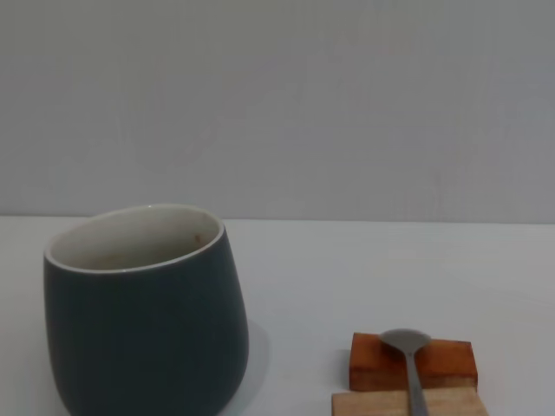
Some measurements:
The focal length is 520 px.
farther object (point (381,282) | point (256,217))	point (256,217)
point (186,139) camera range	47.0 cm
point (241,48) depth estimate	42.8 cm
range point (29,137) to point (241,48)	21.9 cm
